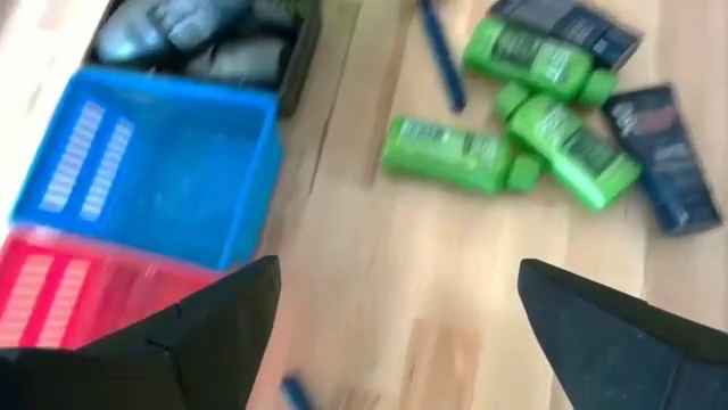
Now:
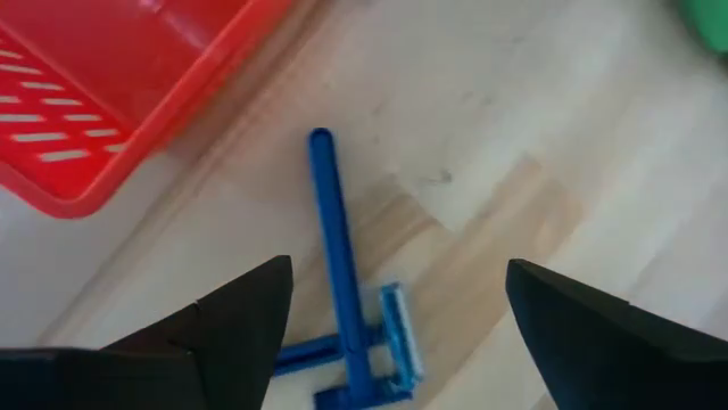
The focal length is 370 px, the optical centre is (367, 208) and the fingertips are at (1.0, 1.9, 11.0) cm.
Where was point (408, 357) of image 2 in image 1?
out of view
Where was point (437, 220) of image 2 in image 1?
[381, 394]
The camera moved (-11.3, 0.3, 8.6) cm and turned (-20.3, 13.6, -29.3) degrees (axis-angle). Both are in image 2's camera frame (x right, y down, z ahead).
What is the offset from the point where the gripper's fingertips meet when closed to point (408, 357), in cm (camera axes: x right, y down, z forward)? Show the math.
Match in image 1: out of view, so can't triangulate
Depth ≈ 15.1 cm
Right of the camera = (x − centre x) × depth / focal length = (408 − 367) × 15.1 / 370 = 1.7 cm
Down from the camera = (y − centre y) × depth / focal length = (357 − 208) × 15.1 / 370 = 6.1 cm
Offset = (right, down, depth) − fingertips = (1.7, 6.1, 15.1) − (1.0, 1.9, 11.0) = (0.7, 4.2, 4.1) cm
Between the fingers? no
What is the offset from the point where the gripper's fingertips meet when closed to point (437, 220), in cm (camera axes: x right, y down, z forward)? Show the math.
Match in image 1: (381, 394)
Lens distortion: small
Corrected for the turn = (381, 394) rotated by (20.3, -13.6, 29.3) degrees = (241, 221)
Parallax in x = 241 − 437 = -196 px
Pixels from centre = 241 − 367 = -126 px
Depth = (focal length × move right − pixels from centre × move ahead) / parallax = (370 × (-11.3) − (-126) × 8.6) / (-196) = (-4181 − (-1083.6)) / (-196) = -3097.4 / (-196) = 15.8 cm
Right of the camera = (x − centre x) × depth / focal length = (437 − 367) × 15.8 / 370 = 3.0 cm
Down from the camera = (y − centre y) × depth / focal length = (220 − 208) × 15.8 / 370 = 0.5 cm
Offset = (right, down, depth) − fingertips = (3.0, 0.5, 15.8) − (1.0, 1.9, 11.0) = (2.0, -1.4, 4.8) cm
Between the fingers? no
